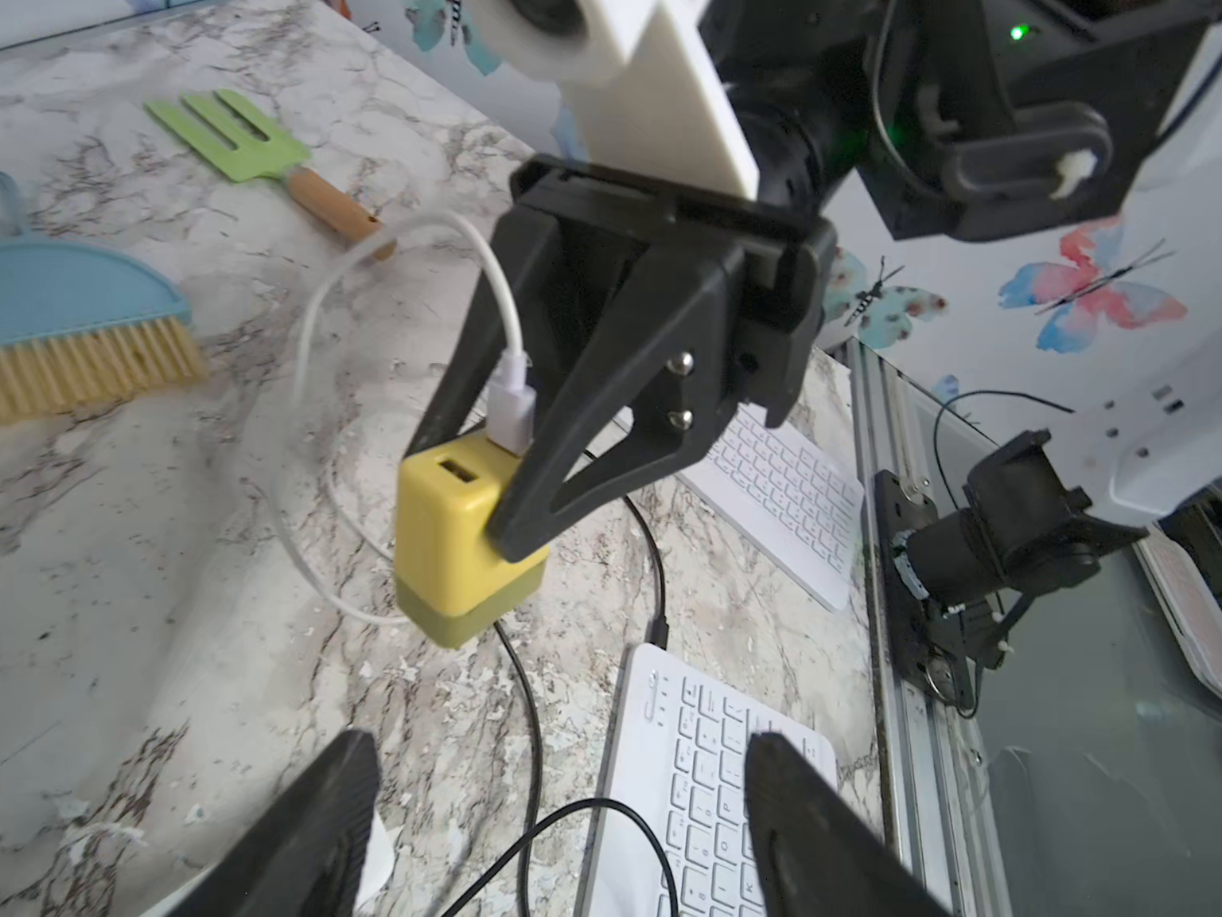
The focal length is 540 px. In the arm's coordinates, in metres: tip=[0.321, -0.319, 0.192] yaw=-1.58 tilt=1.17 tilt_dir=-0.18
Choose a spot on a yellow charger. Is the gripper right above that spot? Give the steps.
Yellow charger: at (461, 587)
Spot straight below the gripper: (396, 839)
Offset right in the picture ≈ -0.016 m, ignoring height (the point only appears right of the landing spot because of the viewpoint)
Offset up in the picture ≈ 0.033 m
Picture right, in the arm's axes = (cos(yaw), sin(yaw)) = (cos(-1.58), sin(-1.58)) = (-0.009, -1.000)
Picture up, in the arm's axes = (-sin(yaw), cos(yaw)) = (1.000, -0.009)
Move = offset right · picture right + offset up · picture up = -0.016 · (-0.009, -1.000) + 0.033 · (1.000, -0.009) = (0.033, 0.016) m
Target = tip + move = (0.321, -0.319) + (0.033, 0.016) = (0.354, -0.303) m
Length of the move = √(0.033² + 0.016²) = 0.037 m
Lined up (within 0.02 m)? 0.037 ≥ 0.02, so no
